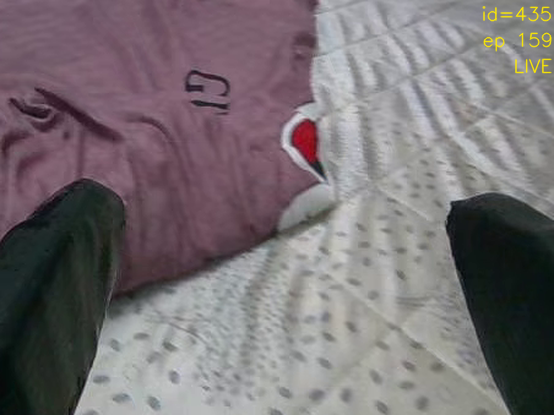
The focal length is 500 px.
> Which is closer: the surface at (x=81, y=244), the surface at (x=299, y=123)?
the surface at (x=81, y=244)
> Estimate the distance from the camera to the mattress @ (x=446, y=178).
approx. 439 mm
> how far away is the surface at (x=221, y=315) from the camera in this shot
approx. 311 mm
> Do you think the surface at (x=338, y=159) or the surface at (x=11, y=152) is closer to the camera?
the surface at (x=11, y=152)
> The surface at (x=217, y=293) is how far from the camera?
approx. 322 mm
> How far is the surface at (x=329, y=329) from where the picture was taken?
approx. 311 mm
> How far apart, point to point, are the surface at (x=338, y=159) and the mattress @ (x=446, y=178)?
approx. 94 mm
